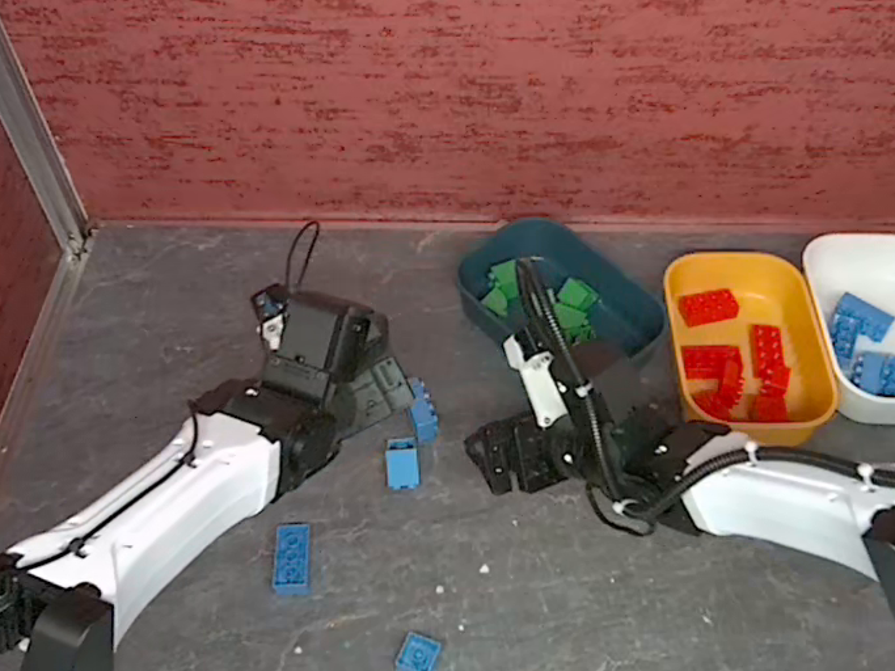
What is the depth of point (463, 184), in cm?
121.9
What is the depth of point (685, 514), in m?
0.692
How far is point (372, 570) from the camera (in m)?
0.944
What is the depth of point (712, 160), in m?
1.182
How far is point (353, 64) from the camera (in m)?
1.072
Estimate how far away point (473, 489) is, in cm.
100.2
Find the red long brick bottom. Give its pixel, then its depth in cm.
(713, 307), 112.7 cm
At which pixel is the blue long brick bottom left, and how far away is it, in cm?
(418, 654), 87.5 cm
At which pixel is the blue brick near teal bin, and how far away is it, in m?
(294, 544), 0.940 m
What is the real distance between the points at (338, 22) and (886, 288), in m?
0.719
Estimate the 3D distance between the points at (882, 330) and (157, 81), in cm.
89.4
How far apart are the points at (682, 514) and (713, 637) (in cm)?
27.4
